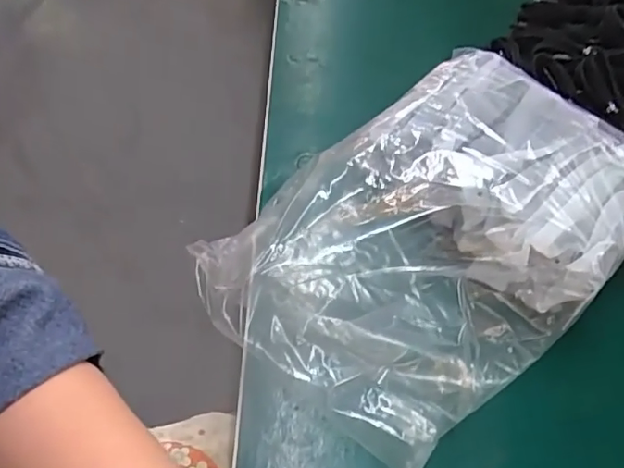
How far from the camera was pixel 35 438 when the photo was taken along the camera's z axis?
0.230m

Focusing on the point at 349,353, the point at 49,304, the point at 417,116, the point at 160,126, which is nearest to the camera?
the point at 49,304

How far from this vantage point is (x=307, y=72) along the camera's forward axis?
527 mm

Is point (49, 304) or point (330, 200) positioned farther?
point (330, 200)

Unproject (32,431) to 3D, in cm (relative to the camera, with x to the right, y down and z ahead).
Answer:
(-11.7, 8.3, 23.0)

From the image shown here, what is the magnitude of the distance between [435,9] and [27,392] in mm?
1089

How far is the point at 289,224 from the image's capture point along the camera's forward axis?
0.336 meters

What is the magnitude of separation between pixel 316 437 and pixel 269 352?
2.41 inches

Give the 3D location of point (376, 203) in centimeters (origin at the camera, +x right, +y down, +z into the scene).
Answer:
(4.1, -1.9, 34.4)

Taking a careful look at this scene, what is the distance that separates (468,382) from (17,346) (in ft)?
0.816

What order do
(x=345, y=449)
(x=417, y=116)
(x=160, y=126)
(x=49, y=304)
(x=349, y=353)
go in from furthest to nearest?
(x=160, y=126)
(x=417, y=116)
(x=349, y=353)
(x=345, y=449)
(x=49, y=304)

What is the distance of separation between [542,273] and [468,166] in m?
0.084

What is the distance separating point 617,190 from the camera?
1.214ft

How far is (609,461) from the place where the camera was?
1.293 ft

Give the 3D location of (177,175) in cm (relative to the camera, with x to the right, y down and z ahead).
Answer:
(-39.1, -16.9, 161.7)

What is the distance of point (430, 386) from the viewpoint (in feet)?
1.100

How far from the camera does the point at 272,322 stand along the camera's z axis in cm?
36.1

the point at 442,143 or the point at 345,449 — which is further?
the point at 442,143

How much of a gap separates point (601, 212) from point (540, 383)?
143 mm

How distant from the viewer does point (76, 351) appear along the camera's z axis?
0.862ft

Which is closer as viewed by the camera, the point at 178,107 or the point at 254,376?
the point at 254,376

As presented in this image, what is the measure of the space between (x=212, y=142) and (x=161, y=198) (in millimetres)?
222

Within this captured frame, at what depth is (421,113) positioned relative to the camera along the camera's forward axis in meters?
0.393
